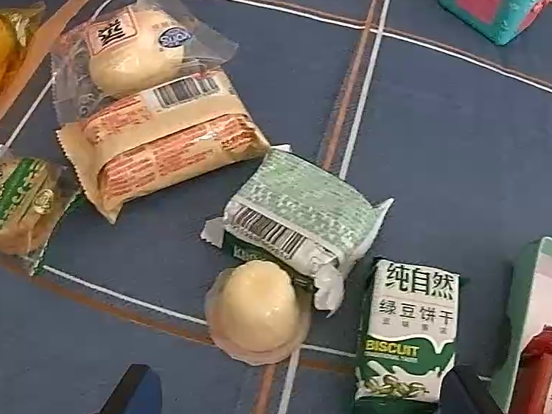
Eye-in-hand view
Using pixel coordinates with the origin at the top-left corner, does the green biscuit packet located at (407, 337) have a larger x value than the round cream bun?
yes
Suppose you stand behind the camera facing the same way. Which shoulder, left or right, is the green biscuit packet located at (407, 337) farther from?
left
